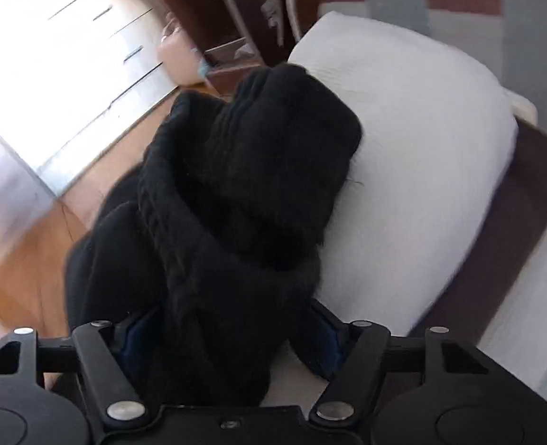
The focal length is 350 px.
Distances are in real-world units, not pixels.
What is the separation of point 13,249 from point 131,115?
74.0cm

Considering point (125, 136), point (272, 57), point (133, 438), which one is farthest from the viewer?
point (125, 136)

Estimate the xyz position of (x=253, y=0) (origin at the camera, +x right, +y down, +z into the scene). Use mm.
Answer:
(-21, -345, 468)

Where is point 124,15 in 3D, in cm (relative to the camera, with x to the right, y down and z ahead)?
(-60.6, -89.6, 121.6)

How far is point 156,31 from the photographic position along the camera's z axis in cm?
132.4

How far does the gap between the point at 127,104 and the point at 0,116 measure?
0.55m

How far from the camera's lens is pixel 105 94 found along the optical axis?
1266 millimetres

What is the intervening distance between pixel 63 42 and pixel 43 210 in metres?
0.70

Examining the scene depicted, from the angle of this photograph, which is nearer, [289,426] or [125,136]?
[289,426]

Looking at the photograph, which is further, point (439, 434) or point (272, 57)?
point (272, 57)

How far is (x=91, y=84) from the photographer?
121.8 cm

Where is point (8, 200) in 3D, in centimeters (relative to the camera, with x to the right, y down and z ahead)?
(-105.0, -9.7, 111.2)

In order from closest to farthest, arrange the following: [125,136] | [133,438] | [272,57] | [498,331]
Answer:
[133,438]
[498,331]
[272,57]
[125,136]

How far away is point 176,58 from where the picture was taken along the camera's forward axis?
45.20 inches

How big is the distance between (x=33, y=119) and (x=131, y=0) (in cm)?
66.5

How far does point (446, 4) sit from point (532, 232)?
0.18 metres

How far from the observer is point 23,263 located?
0.89 metres

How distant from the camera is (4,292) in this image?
0.81m

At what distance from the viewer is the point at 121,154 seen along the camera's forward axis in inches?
46.00

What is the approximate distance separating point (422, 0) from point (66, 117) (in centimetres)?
137.2

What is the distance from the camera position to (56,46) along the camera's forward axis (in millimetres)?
1082

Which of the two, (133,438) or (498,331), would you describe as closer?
(133,438)

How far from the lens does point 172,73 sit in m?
1.24
